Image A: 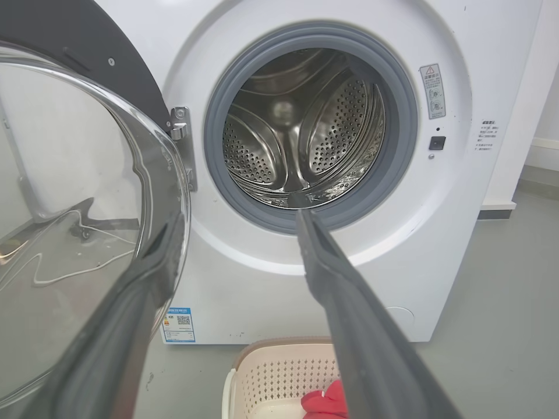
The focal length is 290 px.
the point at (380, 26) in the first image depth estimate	40.2 cm
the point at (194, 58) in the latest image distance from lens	39.8 cm
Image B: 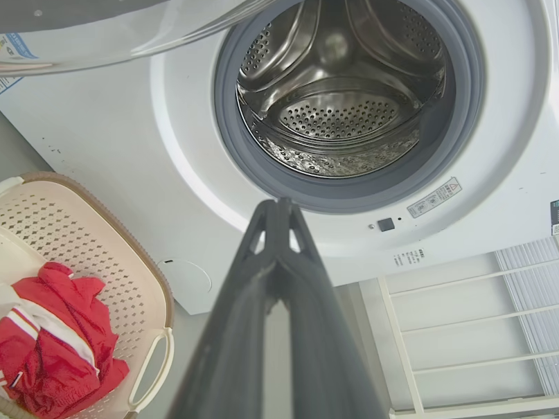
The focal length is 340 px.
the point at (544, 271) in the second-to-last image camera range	96.9 cm
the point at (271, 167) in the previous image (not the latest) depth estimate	85.9 cm
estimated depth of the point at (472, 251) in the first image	104.4 cm
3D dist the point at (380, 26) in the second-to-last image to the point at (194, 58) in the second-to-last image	26.4 cm
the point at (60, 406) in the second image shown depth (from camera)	39.1 cm
